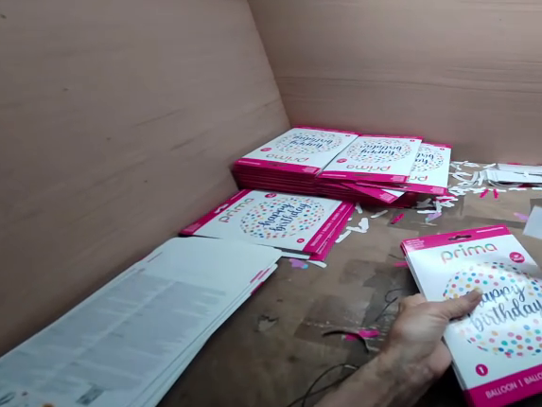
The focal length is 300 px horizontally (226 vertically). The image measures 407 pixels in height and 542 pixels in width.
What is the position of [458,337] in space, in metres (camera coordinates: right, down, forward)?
(0.150, 0.157, 0.228)

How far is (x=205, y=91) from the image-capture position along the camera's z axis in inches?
18.21

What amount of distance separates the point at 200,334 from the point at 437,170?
15.49 inches

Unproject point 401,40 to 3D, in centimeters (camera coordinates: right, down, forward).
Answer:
(17.7, -33.4, 40.6)

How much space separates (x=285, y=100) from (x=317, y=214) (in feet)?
1.137

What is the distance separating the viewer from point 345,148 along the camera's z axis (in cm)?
53.2

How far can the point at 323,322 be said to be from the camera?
33.3 cm

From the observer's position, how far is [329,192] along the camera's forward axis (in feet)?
1.639

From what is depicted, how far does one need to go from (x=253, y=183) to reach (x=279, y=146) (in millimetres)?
95

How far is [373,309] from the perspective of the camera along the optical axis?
323mm

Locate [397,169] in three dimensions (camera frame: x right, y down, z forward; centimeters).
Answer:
(18.2, -7.0, 43.8)

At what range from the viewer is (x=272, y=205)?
20.42 inches

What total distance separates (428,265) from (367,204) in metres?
0.208

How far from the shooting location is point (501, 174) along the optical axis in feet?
1.387

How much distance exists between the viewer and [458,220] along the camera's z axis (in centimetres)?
38.6

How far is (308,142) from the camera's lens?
56.4cm

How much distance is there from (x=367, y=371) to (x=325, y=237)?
0.754 ft

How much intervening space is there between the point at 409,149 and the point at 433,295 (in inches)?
13.42
